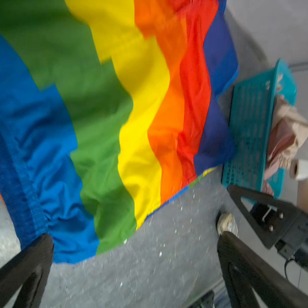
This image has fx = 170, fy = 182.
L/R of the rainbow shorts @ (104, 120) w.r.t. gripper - Left.
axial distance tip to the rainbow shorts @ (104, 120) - 117 millimeters.
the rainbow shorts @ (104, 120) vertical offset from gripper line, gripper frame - Up by 29 millimeters.
